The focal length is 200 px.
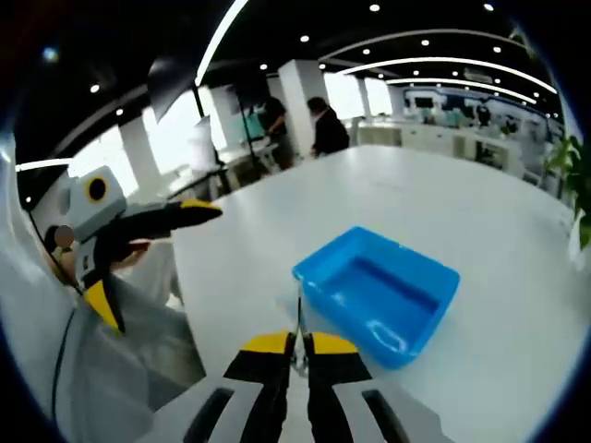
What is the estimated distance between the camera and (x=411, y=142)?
194.5cm

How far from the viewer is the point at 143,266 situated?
728 mm

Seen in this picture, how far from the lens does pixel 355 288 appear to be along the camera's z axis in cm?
25.0

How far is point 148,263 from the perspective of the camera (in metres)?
0.748

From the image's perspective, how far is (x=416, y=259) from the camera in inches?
8.10

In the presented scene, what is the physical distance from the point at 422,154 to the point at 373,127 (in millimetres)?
2424

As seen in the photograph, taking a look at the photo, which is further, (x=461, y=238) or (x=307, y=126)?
(x=307, y=126)

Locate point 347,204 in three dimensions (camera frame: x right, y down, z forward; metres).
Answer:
(0.120, -0.076, 0.459)

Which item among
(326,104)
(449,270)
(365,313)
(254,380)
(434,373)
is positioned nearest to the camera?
(254,380)

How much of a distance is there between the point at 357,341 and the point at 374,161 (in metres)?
0.759

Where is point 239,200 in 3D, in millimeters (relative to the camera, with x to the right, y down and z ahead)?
(-201, -121, 651)

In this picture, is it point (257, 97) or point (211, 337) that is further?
point (257, 97)

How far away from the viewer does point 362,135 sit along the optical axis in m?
2.848

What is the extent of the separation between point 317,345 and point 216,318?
0.219m

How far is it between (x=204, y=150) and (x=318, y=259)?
0.773 meters

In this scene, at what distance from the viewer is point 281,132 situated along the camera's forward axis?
218.3 centimetres

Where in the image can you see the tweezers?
(301, 318)

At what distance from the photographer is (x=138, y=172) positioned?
2.839 metres
